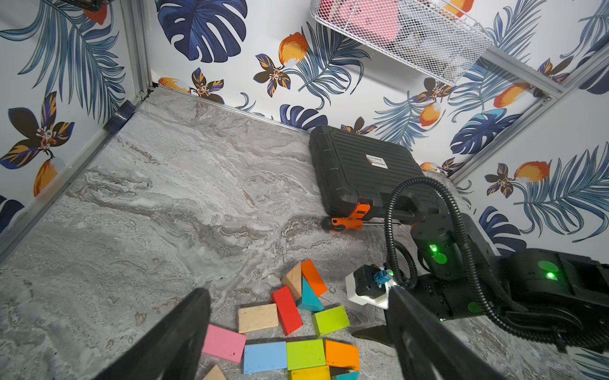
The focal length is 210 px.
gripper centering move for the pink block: Left 103 mm, down 227 mm.
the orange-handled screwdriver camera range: 486 mm.
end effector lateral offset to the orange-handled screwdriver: Right 105 mm.
